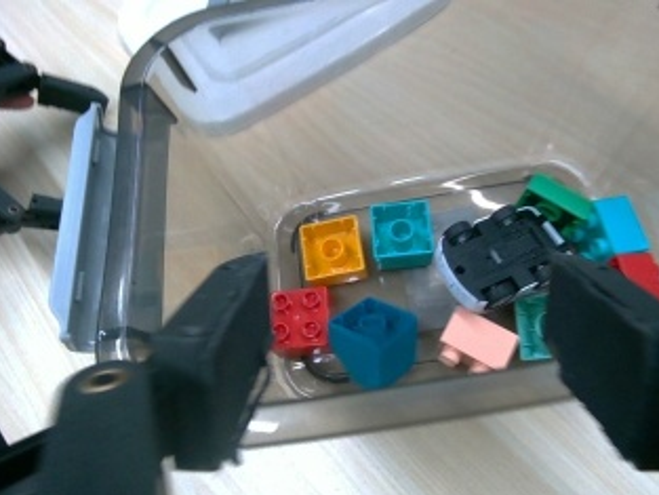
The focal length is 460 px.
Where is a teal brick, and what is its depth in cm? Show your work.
Pixel: (401, 232)
Opposite edges: (400, 203), (403, 268)
Size in the image = √((403 - 400)² + (268 - 203)²) = 65 px
Real size ≈ 3.6 cm
Distance from the camera = focal length × real size / size in the image = 460 × 3.6 / 65 = 25.5 cm
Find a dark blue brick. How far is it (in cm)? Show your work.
Pixel: (375, 340)
Opposite edges: (343, 363), (416, 316)
Size in the image = √((416 - 343)² + (363 - 316)²) = 87 px
Real size ≈ 4.2 cm
Distance from the camera = focal length × real size / size in the image = 460 × 4.2 / 87 = 22.2 cm
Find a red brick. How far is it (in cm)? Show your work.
Pixel: (300, 319)
Opposite edges: (301, 289), (301, 354)
Size in the image = 354 - 289 = 65 px
Real size ≈ 3.4 cm
Distance from the camera = focal length × real size / size in the image = 460 × 3.4 / 65 = 24.1 cm
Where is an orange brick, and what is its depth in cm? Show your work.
Pixel: (333, 249)
Opposite edges: (325, 219), (337, 285)
Size in the image = √((337 - 325)² + (285 - 219)²) = 67 px
Real size ≈ 3.8 cm
Distance from the camera = focal length × real size / size in the image = 460 × 3.8 / 67 = 26.1 cm
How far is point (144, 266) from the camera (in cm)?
14.9
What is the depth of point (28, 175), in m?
0.318
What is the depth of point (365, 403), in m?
0.117
